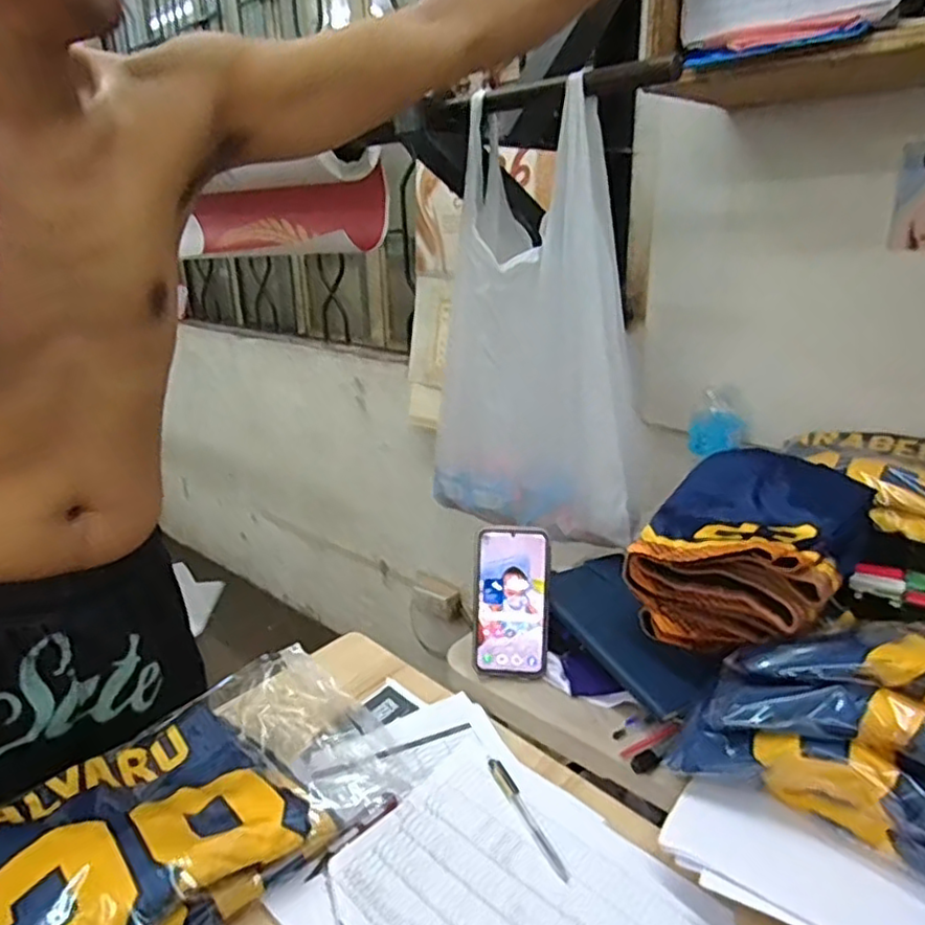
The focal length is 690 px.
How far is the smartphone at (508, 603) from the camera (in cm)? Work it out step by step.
Edges: (514, 528), (508, 676)
Actual span parallel to the image plane ~ 16.4 cm
Span in the image = sqrt((514 - 508)**2 + (676 - 528)**2) = 148 px
Distance = focal length * actual span / span in the image = 690 * 16.4 / 148 = 76.5 cm
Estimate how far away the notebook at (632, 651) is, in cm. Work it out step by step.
Edges: (566, 569), (698, 705)
Actual span parallel to the image plane ~ 20.8 cm
Span in the image = sqrt((698 - 566)**2 + (705 - 569)**2) = 190 px
Distance = focal length * actual span / span in the image = 690 * 20.8 / 190 = 75.5 cm
